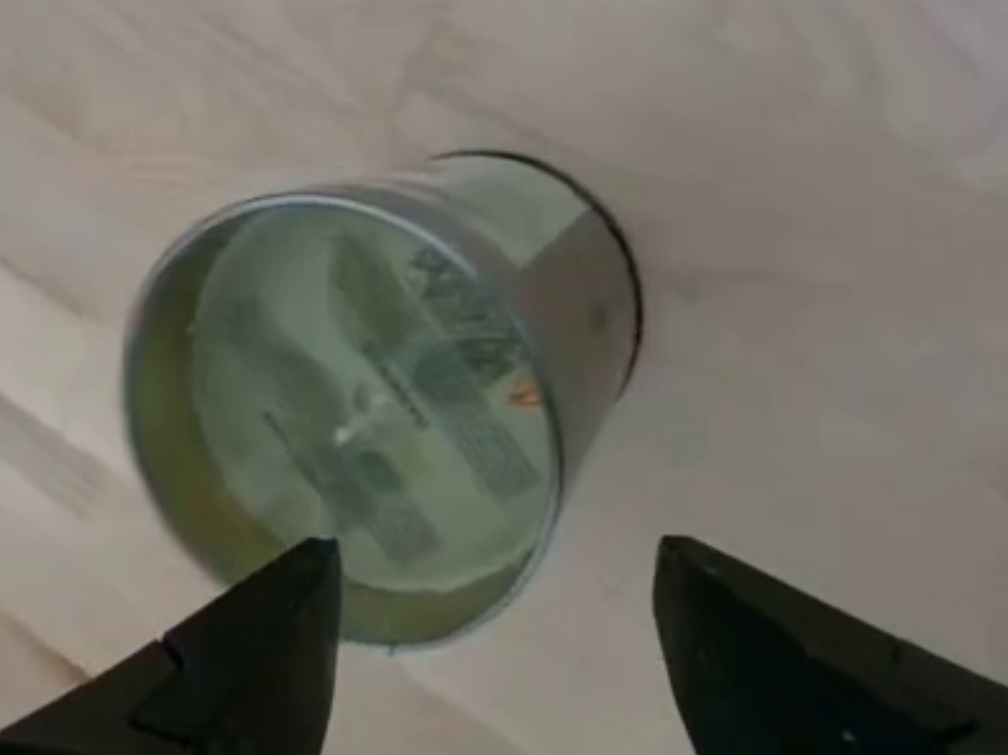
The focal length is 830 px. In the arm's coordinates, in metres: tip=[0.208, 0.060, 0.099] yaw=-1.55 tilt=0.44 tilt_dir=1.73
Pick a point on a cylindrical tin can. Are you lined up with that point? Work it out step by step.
Cylindrical tin can: pixel (390, 318)
Spot straight below the gripper: (561, 471)
Gap right in the picture ≈ -0.031 m
Gap up in the picture ≈ 0.023 m
Picture right, in the arm's axes = (cos(yaw), sin(yaw)) = (cos(-1.55), sin(-1.55)) = (0.021, -1.000)
Picture up, in the arm's axes = (-sin(yaw), cos(yaw)) = (1.000, 0.021)
Move = gap right × picture right + gap up × picture up = -0.031 × (0.021, -1.000) + 0.023 × (1.000, 0.021) = (0.022, 0.031) m
Goal = tip + move = (0.208, 0.060) + (0.022, 0.031) = (0.230, 0.091) m
Length of the move = √(0.022² + 0.031²) = 0.038 m
Lined up (within 0.02 m)? 0.038 ≥ 0.02, so no
